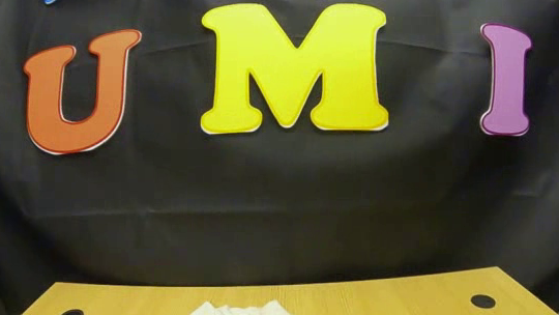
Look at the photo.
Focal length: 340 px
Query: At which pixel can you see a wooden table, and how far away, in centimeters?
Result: 383,301, 52.5 cm
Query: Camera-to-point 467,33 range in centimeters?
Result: approximately 59.3 cm
